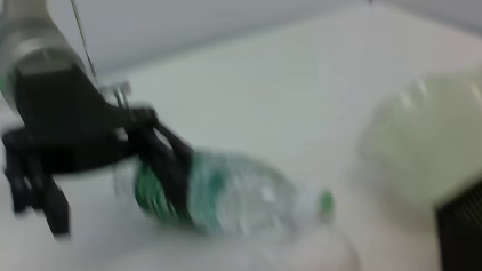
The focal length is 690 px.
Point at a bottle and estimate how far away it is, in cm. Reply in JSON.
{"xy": [241, 197], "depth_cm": 49.6}
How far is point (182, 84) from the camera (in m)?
0.840
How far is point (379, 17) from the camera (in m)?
0.905
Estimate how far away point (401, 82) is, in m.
0.707
